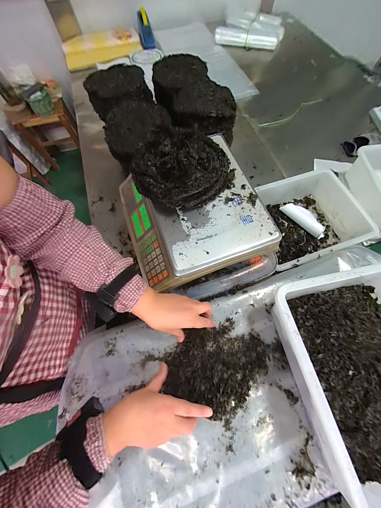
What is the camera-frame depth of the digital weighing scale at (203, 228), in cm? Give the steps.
Edges: (130, 240), (257, 195)
Actual size parallel to the image plane ≈ 33.1 cm
Size in the image = √((257 - 130)² + (240 - 195)²) = 135 px
Focal length ≈ 190 px
Depth = focal length · actual size / size in the image = 190 · 33.1 / 135 = 46.6 cm
